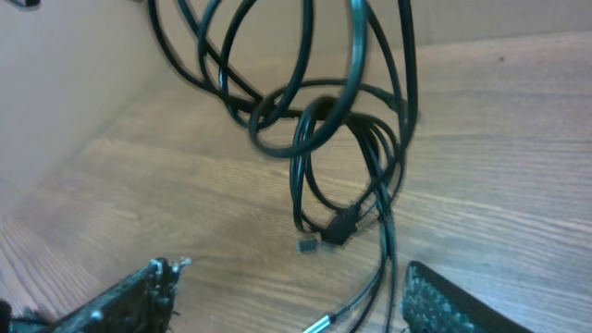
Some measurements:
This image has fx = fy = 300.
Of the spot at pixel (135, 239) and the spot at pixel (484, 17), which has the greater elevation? The spot at pixel (484, 17)
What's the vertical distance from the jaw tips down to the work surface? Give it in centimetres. 26.3 cm
